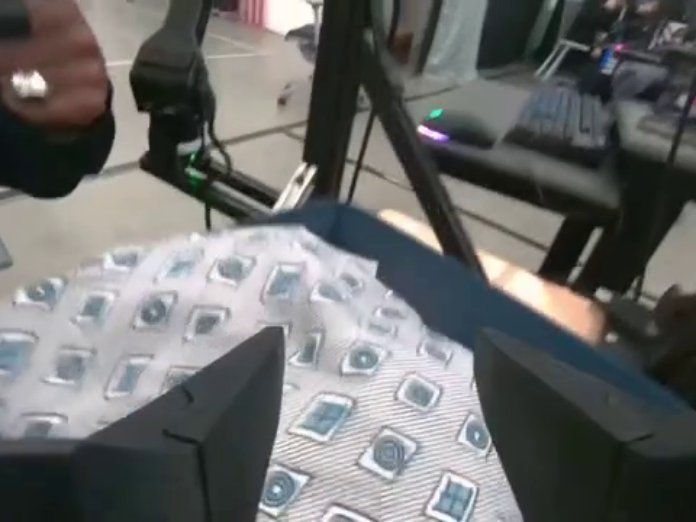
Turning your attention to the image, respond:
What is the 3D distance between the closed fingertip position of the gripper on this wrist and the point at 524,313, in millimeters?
209

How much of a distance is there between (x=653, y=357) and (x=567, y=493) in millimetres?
400

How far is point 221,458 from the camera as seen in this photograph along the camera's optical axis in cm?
6.2

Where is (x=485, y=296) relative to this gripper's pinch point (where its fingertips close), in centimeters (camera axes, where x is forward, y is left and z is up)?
(19.5, -7.9, -0.4)

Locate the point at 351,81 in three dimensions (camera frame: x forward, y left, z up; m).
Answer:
(0.414, -0.003, 0.158)

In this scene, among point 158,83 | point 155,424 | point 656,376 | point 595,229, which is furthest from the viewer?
point 595,229

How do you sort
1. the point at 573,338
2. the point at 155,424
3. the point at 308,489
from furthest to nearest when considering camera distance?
the point at 573,338
the point at 308,489
the point at 155,424

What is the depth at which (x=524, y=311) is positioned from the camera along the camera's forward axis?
0.292m

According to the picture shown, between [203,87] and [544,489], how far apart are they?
626mm

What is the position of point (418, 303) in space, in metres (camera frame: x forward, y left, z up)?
(0.330, -0.049, -0.030)

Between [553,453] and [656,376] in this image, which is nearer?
[553,453]

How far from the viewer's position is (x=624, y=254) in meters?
0.690

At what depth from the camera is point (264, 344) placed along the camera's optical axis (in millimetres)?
92

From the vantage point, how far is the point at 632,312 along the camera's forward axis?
1.600 ft

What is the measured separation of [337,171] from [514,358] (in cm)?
37.6

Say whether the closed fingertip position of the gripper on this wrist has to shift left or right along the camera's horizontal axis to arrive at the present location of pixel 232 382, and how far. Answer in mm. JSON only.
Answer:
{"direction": "left", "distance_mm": 27}

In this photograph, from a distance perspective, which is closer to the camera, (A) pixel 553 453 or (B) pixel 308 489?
(A) pixel 553 453

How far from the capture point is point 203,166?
0.607 m

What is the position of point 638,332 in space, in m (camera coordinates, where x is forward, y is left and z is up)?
(0.457, -0.283, -0.070)

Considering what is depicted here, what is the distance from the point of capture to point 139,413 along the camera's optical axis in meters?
0.063

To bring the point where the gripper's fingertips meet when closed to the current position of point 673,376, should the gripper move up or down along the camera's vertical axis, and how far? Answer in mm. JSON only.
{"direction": "down", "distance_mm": 71}

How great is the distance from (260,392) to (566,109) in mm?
998

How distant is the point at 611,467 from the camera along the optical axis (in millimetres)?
62

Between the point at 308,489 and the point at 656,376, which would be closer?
the point at 308,489

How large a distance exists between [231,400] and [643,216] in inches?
28.97

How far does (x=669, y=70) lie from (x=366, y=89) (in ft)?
2.625

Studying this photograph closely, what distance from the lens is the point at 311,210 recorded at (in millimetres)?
338
